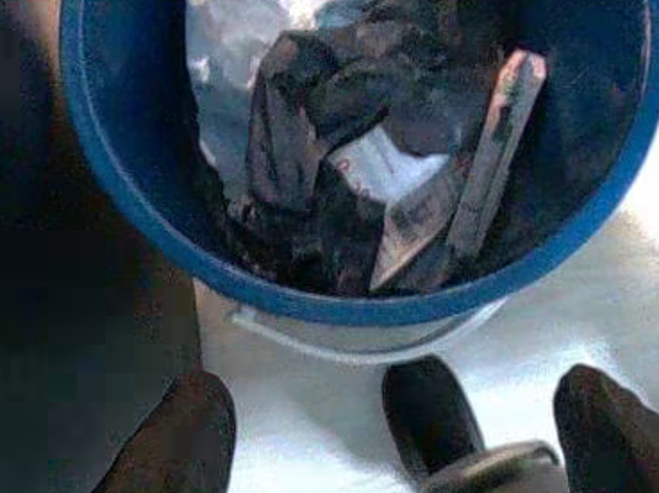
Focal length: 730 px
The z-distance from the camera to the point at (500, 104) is 51 cm.
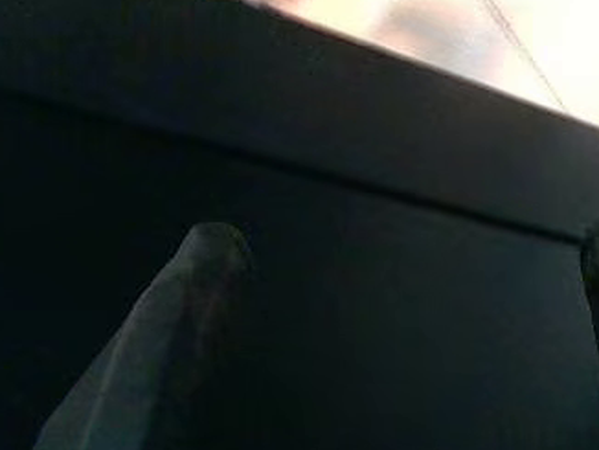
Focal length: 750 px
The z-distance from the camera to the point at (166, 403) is 7 cm.
